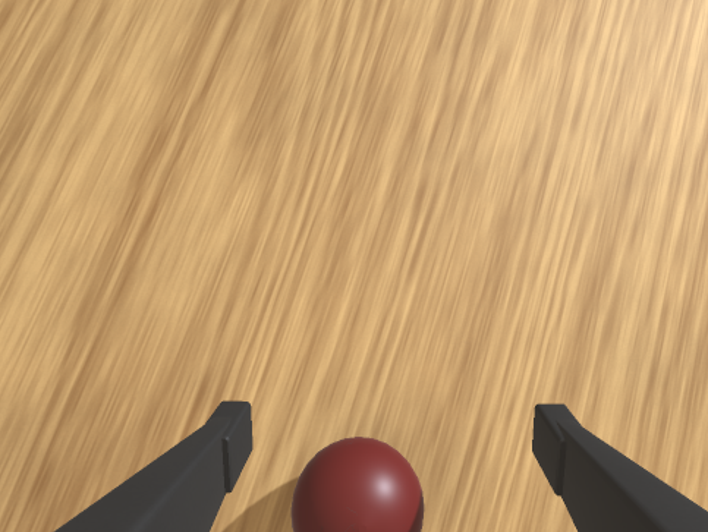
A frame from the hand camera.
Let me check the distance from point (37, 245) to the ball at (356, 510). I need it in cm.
15.1 centimetres.

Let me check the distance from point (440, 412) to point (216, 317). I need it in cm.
9.3 centimetres.

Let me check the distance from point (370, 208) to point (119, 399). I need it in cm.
11.7 centimetres.

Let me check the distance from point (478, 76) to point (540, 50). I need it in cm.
3.3 centimetres.

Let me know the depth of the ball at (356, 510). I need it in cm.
13.8 centimetres.

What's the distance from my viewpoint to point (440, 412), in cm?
18.5 centimetres.

